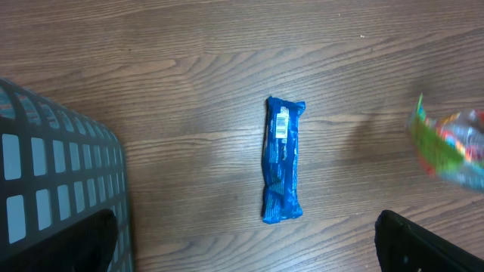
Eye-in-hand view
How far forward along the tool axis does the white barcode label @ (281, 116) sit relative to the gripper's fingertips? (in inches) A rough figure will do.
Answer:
11 inches
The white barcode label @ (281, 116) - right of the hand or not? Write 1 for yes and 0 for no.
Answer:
1
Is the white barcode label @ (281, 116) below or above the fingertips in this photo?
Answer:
above
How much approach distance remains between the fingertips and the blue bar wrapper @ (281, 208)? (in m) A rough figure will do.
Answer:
0.21 metres
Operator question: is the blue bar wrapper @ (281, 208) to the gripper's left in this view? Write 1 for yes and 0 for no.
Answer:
0
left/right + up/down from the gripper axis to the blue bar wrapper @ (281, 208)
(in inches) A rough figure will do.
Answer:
right: 2 inches, then down: 7 inches
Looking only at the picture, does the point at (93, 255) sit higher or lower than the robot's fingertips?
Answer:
lower
